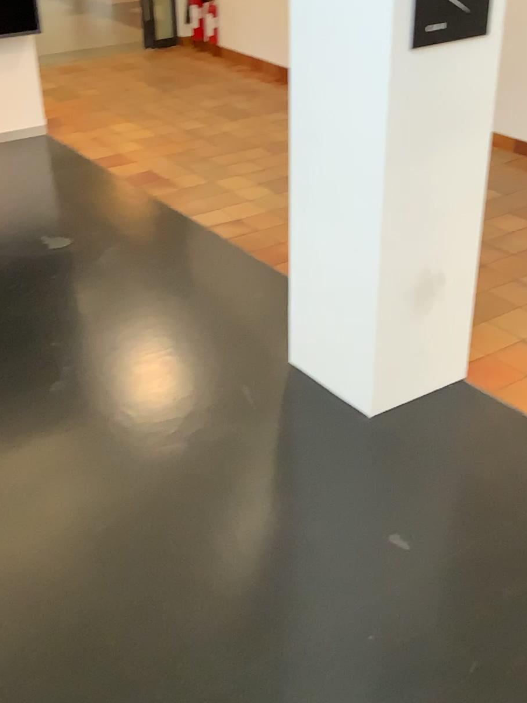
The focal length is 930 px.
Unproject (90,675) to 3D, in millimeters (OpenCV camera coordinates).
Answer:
(-532, 993, 2910)

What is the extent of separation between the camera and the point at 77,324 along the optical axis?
15.9ft

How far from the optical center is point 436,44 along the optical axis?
3.43 meters

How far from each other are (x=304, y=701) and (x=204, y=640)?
15.5 inches

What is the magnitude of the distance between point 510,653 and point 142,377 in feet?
7.08

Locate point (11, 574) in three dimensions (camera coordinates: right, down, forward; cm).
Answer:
(-88, 78, 329)

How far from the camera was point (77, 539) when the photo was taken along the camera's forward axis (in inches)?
136

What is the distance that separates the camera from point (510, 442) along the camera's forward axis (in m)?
3.94

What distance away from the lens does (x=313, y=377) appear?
172 inches

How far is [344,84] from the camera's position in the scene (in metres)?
3.62

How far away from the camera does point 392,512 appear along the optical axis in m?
3.56

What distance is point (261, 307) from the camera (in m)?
4.98

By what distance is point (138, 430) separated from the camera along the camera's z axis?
4.07 m

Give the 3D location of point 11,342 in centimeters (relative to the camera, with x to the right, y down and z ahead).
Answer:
(-127, -5, 470)

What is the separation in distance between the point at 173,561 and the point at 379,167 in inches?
65.2

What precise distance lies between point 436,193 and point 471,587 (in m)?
1.55
